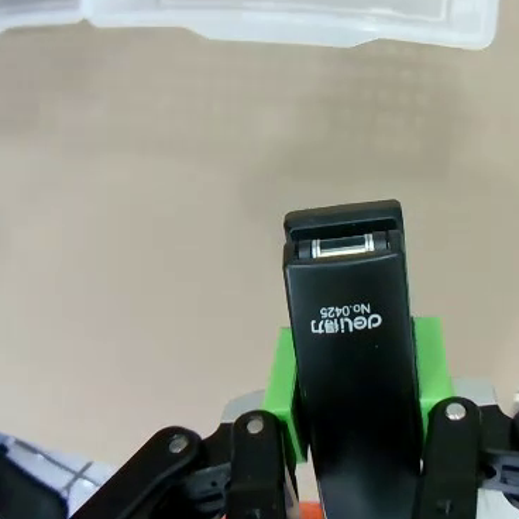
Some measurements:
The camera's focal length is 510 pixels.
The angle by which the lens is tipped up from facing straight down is 27 deg.
